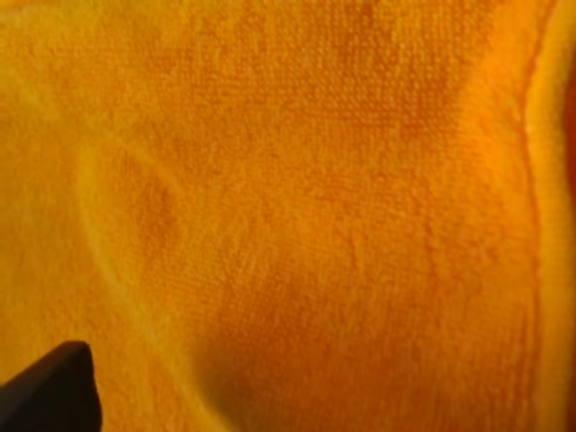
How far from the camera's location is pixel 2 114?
20.0 centimetres
